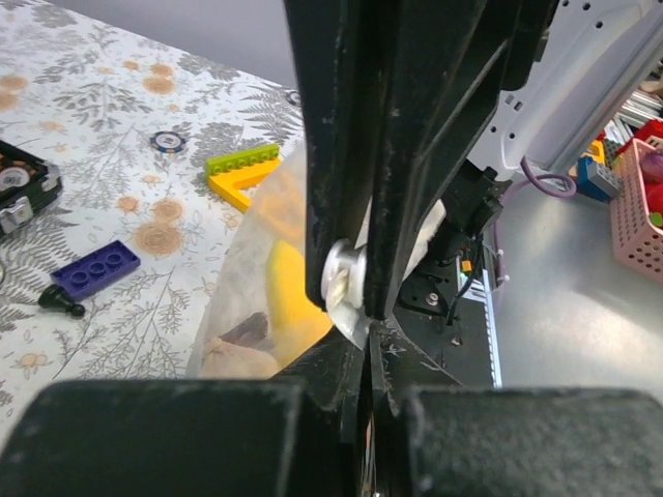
Q: Would you say the spot at pixel (x=125, y=133) lies more than 320 mm from where the camera is? Answer yes or no.
A: Yes
Q: Using depth, how far is the spot at pixel (x=55, y=22) from the spot at pixel (x=268, y=109)? Use millimeters.
A: About 321 mm
Q: How long would a straight line from the spot at pixel (x=660, y=186) to the spot at pixel (x=45, y=442) be? Use millimeters.
A: About 794 mm
Q: Measure how far the spot at pixel (x=427, y=94) and the spot at pixel (x=125, y=133) are from each other. Use millimeters.
A: About 554 mm
Q: From where this photo was taken, how far away is the spot at pixel (x=55, y=22)? Use millimeters.
A: About 671 mm
